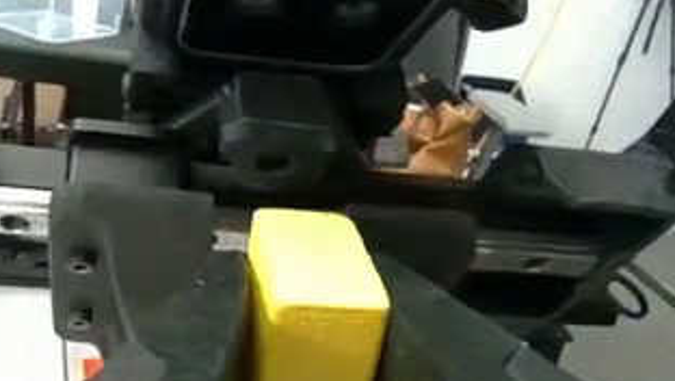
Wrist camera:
The z-distance from the camera to the long yellow block at (314, 377) is 0.092 metres.
The distance between the lens and the point at (236, 358) is 0.080 metres.
The estimated distance from the point at (236, 358) to the long yellow block at (314, 377) is 0.016 metres.
From the viewpoint of this photo, the point at (392, 102) is 0.157 metres away.
Seen from the camera, the point at (520, 44) lies further off than the point at (254, 295) by about 3.174 metres.
The depth of the point at (165, 351) is 0.071 metres.
The point at (303, 258) is at a depth of 0.097 metres.
